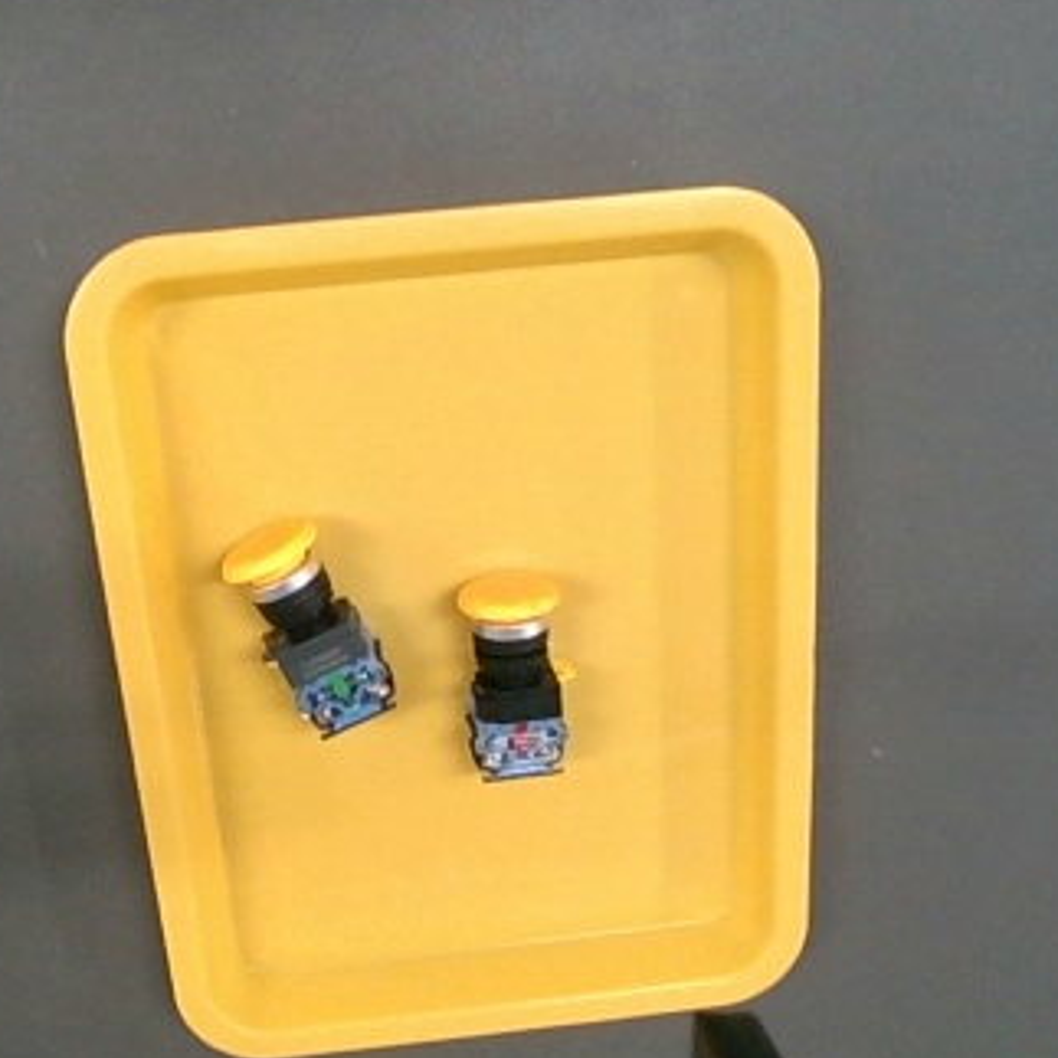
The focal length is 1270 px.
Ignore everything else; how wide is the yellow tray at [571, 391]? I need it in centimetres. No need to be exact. 27 centimetres
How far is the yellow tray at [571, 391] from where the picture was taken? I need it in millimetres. 482 millimetres
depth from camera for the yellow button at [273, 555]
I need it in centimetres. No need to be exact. 46 centimetres
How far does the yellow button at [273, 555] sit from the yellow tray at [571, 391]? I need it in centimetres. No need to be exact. 13 centimetres
